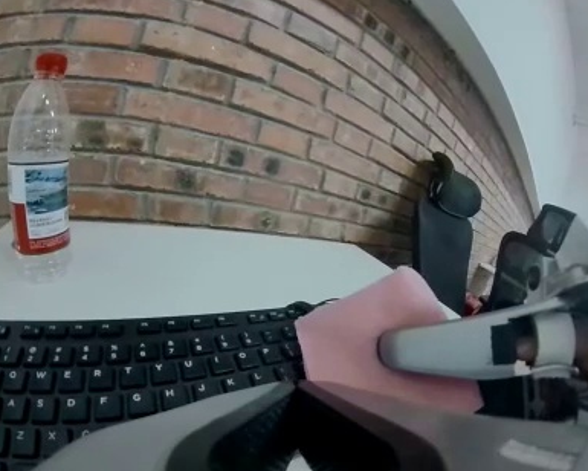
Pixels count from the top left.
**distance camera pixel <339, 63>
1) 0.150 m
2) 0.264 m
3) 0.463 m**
3

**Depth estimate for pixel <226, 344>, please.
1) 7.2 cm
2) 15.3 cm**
2

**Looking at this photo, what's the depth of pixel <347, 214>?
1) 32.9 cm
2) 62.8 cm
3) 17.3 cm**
2

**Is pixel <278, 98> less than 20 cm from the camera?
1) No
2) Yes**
1

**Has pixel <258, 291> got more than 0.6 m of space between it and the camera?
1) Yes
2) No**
2

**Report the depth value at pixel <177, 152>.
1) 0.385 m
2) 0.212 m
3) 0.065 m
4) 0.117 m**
1

